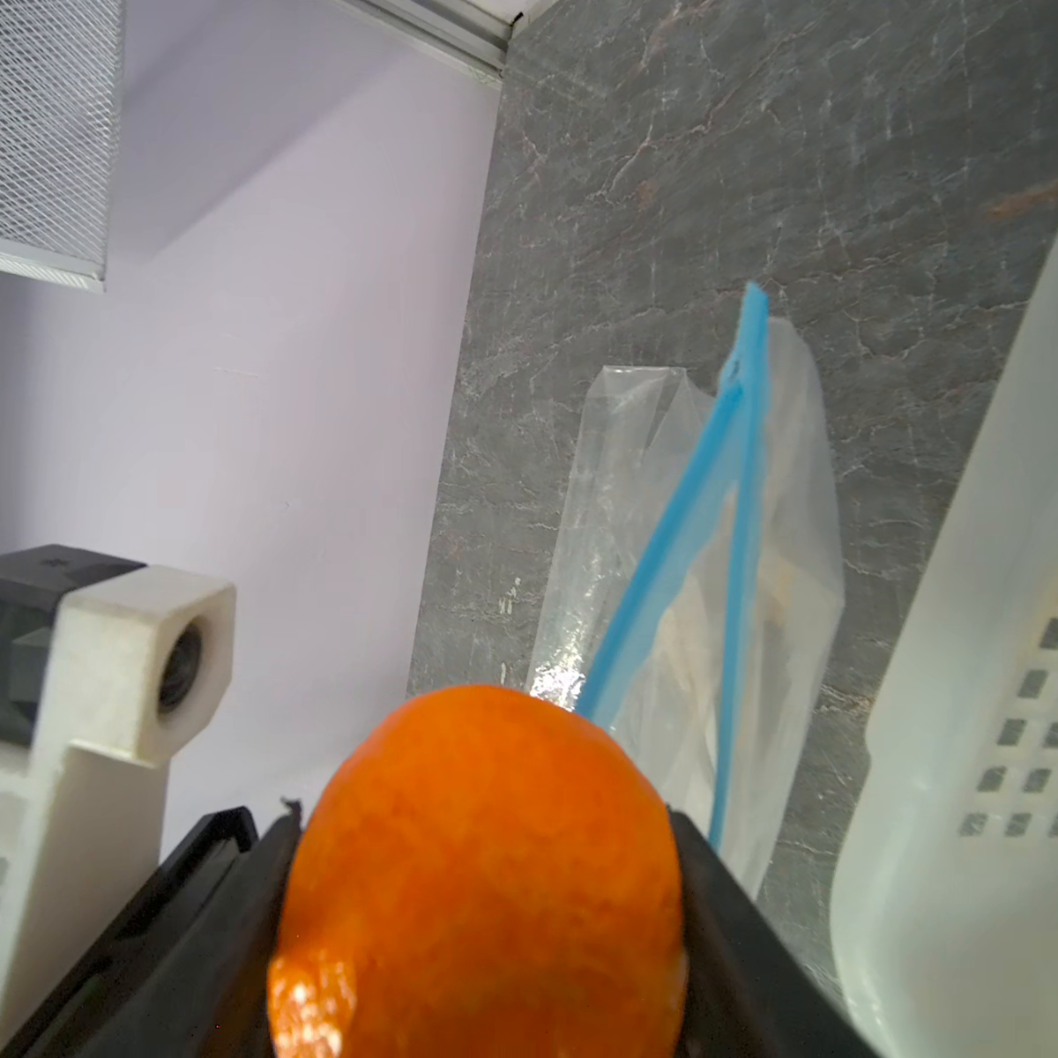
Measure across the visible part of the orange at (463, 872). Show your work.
Actual size: about 4.9 cm
Edge pixels: (291, 872), (678, 872)
Size in pixels = 678 - 291 = 387 px
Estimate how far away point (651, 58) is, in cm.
35.8
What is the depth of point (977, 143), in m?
0.21
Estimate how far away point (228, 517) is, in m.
0.57
